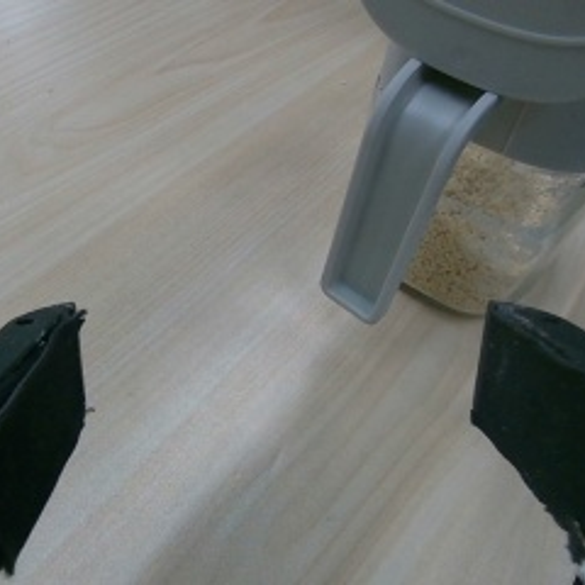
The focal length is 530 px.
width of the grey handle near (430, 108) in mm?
22 mm
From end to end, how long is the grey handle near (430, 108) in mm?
68 mm
